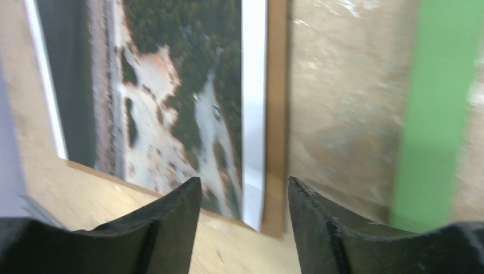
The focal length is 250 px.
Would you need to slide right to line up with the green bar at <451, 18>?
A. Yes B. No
A
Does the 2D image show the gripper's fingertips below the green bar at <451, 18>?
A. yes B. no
A
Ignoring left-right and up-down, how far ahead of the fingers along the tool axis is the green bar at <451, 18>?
0.011 metres
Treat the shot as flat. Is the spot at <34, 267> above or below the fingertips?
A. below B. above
A
